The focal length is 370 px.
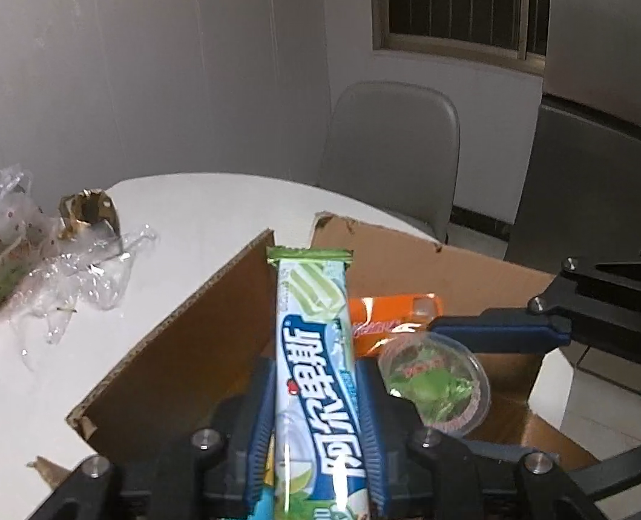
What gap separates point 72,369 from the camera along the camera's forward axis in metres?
0.334

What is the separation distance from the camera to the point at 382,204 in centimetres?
113.1

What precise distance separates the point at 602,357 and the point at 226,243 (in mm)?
1309

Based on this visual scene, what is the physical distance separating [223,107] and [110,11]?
636 millimetres

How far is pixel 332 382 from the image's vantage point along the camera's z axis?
0.372 ft

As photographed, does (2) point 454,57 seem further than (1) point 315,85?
No

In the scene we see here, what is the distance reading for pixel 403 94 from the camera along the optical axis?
971 millimetres

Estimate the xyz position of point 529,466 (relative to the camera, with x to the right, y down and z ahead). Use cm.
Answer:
(4.7, 4.6, 6.3)

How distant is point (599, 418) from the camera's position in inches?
37.37

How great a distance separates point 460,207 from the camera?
78.23 inches

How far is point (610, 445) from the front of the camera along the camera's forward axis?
0.858m

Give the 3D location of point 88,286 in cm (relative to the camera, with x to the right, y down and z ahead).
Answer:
(-30.9, 3.3, 42.3)

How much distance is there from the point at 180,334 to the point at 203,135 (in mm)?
1379

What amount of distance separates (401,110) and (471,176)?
103.3 cm

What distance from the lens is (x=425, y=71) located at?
161.9 cm

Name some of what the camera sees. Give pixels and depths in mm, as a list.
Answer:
- open cardboard box (171, 347): 141 mm
- long wafer bar (320, 407): 106 mm

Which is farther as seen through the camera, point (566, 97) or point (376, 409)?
point (566, 97)

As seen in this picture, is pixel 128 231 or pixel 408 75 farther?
pixel 408 75
